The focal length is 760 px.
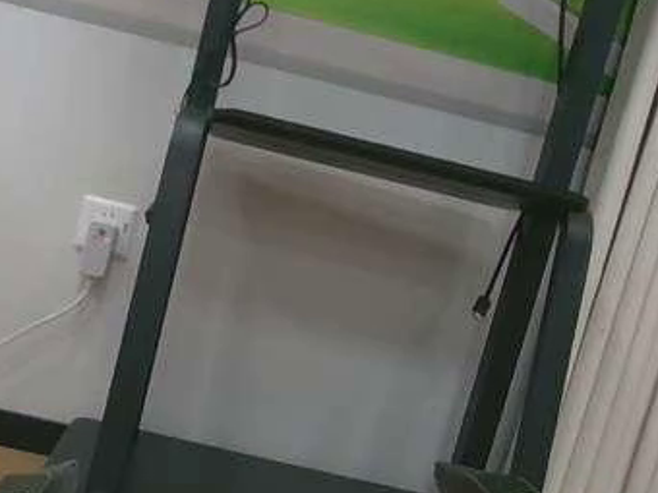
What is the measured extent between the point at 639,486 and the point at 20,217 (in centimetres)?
102.6

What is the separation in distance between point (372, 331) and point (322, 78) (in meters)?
0.409

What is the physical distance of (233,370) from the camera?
1213 millimetres

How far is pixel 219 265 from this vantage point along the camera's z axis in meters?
1.196

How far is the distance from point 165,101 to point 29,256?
320mm

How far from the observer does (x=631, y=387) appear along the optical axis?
45.91 inches

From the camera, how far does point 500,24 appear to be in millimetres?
1241

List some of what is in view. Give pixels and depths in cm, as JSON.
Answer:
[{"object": "wall socket", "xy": [99, 231], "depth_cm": 112.3}]

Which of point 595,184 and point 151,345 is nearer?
point 151,345

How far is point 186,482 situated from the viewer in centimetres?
101.1

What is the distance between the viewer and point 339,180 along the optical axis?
3.993 ft

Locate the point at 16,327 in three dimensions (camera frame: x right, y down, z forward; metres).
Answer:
(-0.494, 0.128, 1.144)

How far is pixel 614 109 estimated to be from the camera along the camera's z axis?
1195mm

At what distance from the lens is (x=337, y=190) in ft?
3.994

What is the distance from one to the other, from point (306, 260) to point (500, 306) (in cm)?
30.0

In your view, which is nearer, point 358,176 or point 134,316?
point 134,316

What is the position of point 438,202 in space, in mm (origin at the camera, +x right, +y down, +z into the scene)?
(169, -68, 1250)

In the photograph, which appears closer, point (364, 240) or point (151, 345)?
point (151, 345)
